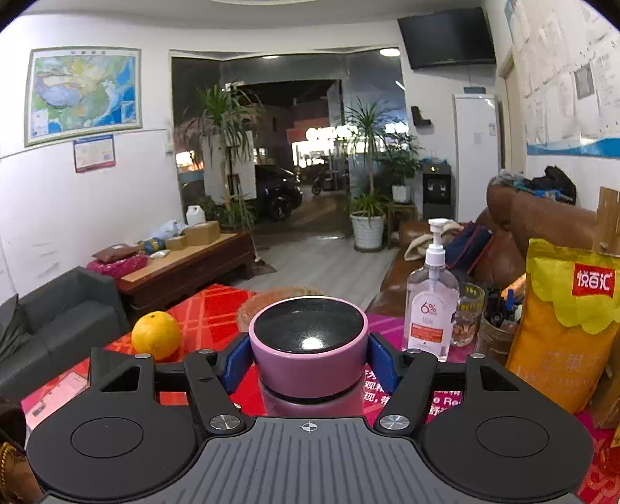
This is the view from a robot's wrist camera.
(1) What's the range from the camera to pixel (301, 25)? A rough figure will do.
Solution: Around 2.6 metres
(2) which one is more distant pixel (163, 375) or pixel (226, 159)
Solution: Pixel (226, 159)
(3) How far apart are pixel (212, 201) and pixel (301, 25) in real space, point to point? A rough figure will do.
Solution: Around 2.4 metres
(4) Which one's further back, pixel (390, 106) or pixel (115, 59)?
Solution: Pixel (390, 106)
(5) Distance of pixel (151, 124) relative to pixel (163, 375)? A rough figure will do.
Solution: Around 2.6 metres
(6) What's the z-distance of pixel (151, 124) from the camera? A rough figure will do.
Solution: Around 1.9 metres
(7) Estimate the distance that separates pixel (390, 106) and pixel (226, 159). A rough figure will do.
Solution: Around 2.0 metres
